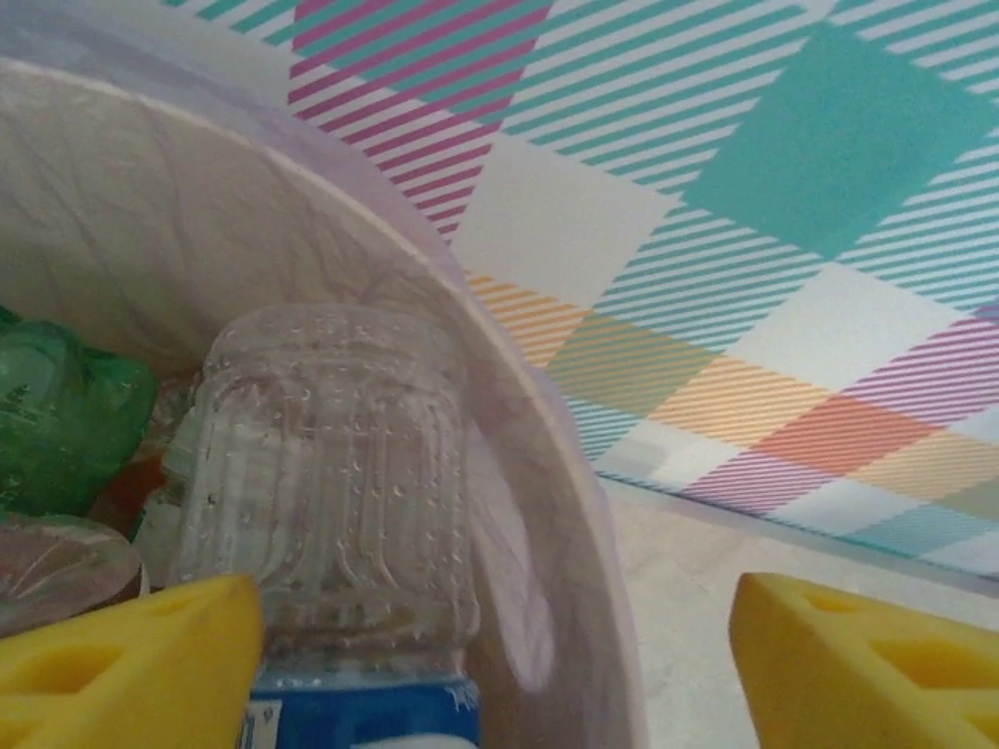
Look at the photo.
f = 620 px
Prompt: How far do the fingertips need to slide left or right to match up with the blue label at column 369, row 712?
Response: 2.1 cm left, approximately.

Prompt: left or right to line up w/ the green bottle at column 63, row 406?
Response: Left, I think.

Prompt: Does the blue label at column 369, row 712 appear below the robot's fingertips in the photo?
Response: Yes.

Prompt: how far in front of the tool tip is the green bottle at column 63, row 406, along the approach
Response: About 6.6 cm along the axis.

